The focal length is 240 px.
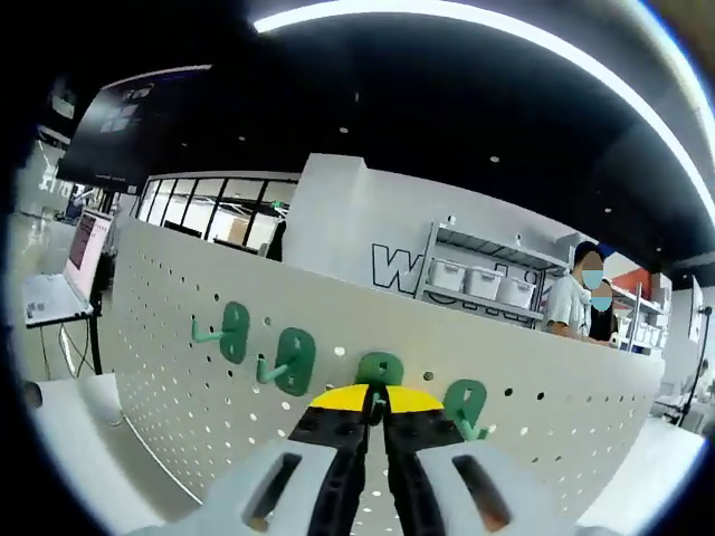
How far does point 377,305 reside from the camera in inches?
4.97

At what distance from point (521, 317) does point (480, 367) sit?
284.3cm

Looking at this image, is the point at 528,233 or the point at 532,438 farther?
the point at 528,233

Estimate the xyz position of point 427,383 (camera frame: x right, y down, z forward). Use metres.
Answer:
(0.030, 0.060, 0.117)

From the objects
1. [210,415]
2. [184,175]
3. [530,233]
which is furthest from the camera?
[184,175]

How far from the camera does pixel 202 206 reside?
3719mm

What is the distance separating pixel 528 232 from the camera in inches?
94.09

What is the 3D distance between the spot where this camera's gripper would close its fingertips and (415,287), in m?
2.521

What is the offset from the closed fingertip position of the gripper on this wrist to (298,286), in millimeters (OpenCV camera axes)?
(-54, -48, 7)

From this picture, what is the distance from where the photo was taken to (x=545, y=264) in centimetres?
202.3

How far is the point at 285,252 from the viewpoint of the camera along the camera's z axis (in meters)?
2.632

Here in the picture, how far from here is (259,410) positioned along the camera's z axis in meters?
0.132

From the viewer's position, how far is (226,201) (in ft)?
12.027

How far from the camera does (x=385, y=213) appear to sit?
107.31 inches

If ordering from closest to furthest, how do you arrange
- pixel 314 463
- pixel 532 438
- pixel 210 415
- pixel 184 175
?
pixel 314 463
pixel 532 438
pixel 210 415
pixel 184 175

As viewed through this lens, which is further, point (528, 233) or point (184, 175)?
point (184, 175)

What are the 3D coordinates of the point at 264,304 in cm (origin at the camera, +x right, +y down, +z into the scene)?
(-6.8, 1.9, 13.8)

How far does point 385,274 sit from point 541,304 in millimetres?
1916

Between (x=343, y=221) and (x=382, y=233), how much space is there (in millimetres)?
473

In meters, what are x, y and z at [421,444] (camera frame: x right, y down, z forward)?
(0.015, 0.053, 0.058)

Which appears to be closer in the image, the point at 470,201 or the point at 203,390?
the point at 203,390

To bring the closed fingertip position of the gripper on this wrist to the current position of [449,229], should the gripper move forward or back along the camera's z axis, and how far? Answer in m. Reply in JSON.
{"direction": "forward", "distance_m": 1.903}

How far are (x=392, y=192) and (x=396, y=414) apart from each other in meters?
2.868

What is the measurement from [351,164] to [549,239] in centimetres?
265.1

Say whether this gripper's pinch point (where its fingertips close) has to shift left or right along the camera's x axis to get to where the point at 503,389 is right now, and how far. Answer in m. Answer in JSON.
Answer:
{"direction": "right", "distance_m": 0.064}

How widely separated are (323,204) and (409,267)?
123.5 cm

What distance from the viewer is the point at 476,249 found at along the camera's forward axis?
239.6cm
